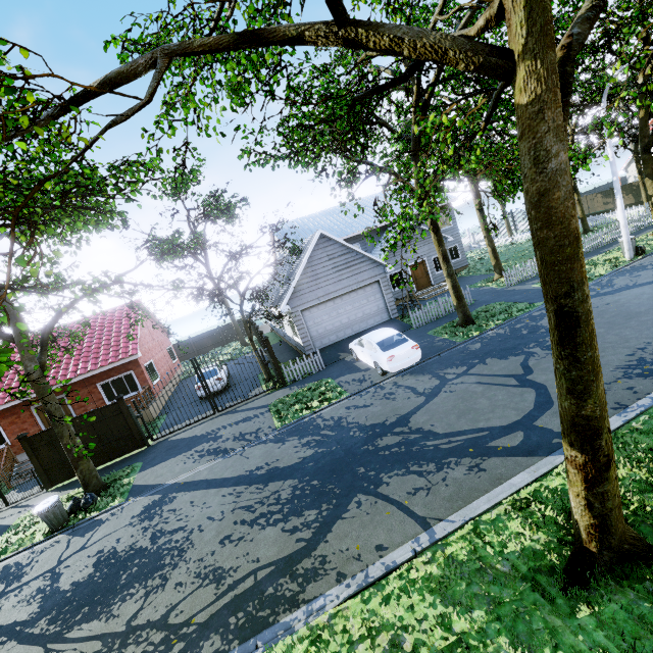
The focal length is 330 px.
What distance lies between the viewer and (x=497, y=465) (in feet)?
22.0

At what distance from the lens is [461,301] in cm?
1519

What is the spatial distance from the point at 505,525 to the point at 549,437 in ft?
8.53

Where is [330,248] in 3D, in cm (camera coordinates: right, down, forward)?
(20, -433, 1809)

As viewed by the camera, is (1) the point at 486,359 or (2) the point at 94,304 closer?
(2) the point at 94,304

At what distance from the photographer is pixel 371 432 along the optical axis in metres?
9.56

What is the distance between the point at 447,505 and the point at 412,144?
13.4m

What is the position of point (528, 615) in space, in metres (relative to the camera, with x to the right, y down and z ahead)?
(2.52, 3.62, 4.08)

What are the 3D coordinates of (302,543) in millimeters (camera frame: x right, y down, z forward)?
(-479, 4332, 6523)

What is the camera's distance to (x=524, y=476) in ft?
20.4

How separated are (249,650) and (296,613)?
802 mm

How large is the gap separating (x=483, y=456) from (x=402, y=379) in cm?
545

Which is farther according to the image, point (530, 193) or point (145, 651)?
point (145, 651)

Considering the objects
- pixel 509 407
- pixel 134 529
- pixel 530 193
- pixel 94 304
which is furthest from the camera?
pixel 134 529

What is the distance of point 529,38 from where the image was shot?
3189mm

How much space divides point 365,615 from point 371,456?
3.78 meters

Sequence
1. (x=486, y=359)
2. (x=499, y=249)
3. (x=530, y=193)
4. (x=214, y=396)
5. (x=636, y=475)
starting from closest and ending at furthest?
(x=530, y=193)
(x=636, y=475)
(x=486, y=359)
(x=214, y=396)
(x=499, y=249)

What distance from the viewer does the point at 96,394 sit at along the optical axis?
18828 millimetres

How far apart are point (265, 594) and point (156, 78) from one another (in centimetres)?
831

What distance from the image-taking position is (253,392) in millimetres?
16812

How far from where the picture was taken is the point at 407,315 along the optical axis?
20.3m

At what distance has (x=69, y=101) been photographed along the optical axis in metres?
4.61

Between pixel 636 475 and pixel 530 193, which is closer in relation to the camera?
pixel 530 193
